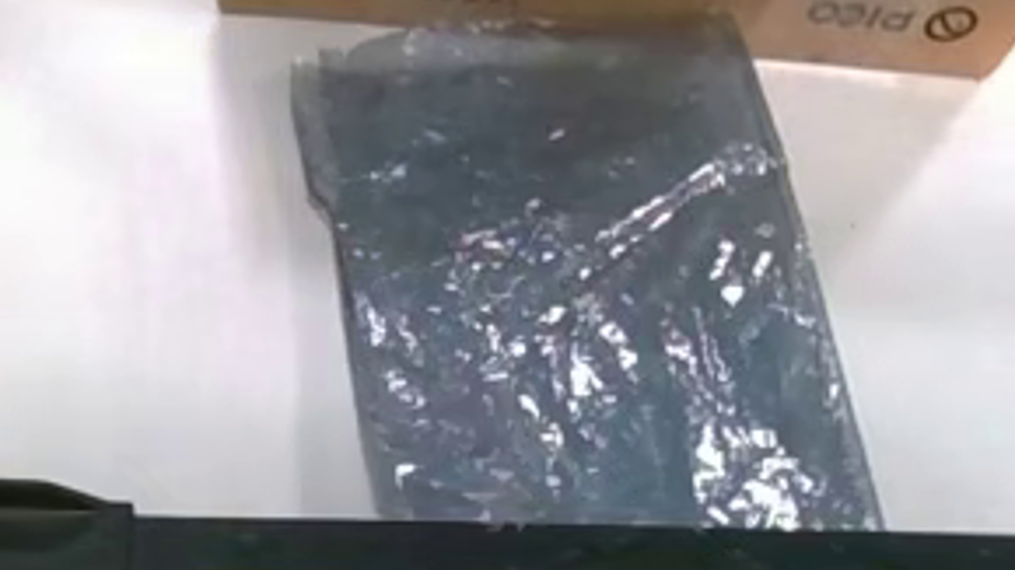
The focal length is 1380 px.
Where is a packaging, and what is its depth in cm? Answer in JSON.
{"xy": [575, 267], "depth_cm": 46.9}
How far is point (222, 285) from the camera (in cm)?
47.8
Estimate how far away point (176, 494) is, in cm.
44.3
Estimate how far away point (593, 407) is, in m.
0.443
